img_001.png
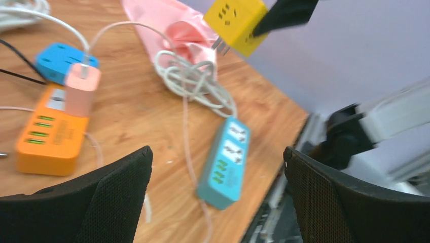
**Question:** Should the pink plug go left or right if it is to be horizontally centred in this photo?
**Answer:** Right

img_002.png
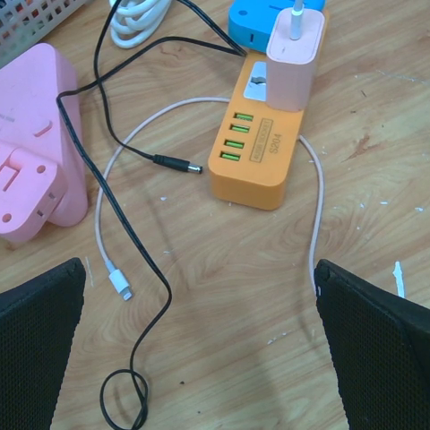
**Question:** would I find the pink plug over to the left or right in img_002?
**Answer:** Right

